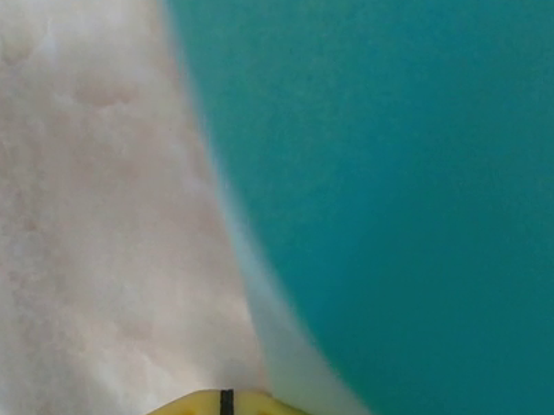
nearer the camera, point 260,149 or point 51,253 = point 260,149
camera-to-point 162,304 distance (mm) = 105
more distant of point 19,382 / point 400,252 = point 19,382
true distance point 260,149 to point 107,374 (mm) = 83
